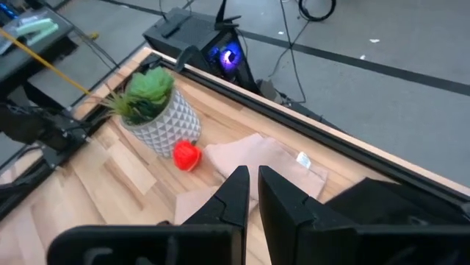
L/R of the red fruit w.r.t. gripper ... left
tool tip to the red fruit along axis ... 34.0 cm
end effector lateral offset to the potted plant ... left: 16.2 cm
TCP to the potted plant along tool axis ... 34.3 cm
